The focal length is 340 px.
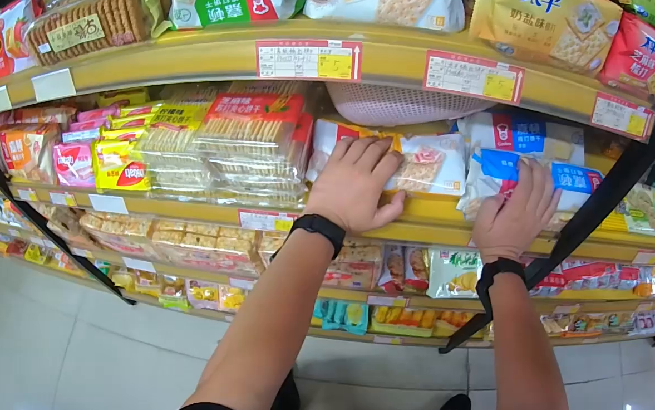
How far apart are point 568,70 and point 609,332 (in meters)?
1.103

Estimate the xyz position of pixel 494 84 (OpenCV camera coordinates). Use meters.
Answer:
(0.152, -0.112, 0.273)

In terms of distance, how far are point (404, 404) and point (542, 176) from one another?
87.7 centimetres

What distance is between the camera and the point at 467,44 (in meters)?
0.269

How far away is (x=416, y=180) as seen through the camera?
458 mm

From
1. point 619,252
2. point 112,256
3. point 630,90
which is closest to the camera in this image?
point 630,90

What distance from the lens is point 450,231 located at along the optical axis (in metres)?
0.480

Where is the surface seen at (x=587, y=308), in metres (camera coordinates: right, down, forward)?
(0.667, 0.255, 0.658)

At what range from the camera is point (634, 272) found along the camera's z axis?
60.0 centimetres

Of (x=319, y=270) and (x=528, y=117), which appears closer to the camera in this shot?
(x=319, y=270)

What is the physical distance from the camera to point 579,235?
0.417 m

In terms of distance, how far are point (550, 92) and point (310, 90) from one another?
1.110 ft

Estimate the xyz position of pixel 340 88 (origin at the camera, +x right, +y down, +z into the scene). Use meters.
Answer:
(0.018, -0.166, 0.467)

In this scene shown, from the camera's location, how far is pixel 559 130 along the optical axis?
18.75 inches

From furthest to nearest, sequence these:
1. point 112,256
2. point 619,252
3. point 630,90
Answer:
point 112,256 → point 619,252 → point 630,90

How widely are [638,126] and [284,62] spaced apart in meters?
0.385

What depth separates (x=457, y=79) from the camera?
278 millimetres

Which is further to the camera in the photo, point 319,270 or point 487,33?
point 319,270

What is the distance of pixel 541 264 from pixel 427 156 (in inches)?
11.27

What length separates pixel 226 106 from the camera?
431 millimetres

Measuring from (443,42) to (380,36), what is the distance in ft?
0.187

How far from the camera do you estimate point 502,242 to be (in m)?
0.420

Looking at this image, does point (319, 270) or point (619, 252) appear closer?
point (319, 270)
